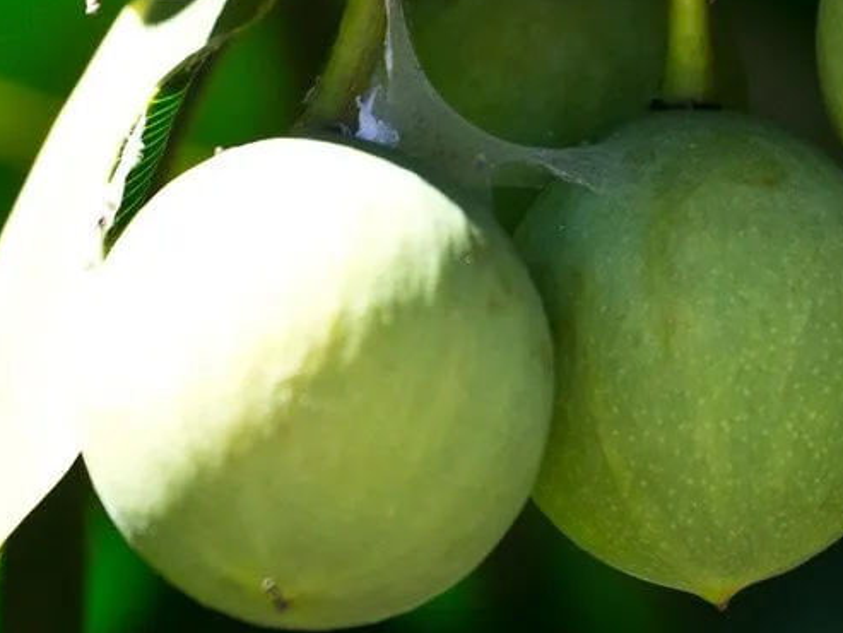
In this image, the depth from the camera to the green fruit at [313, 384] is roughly 24.0 cm.
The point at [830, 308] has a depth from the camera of 26.4 cm.
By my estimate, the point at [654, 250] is 26.3 cm from the camera.
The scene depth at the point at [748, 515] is 26.3 cm.
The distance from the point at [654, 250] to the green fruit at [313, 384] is 3.6 cm.
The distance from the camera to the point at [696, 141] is 27.1 cm.
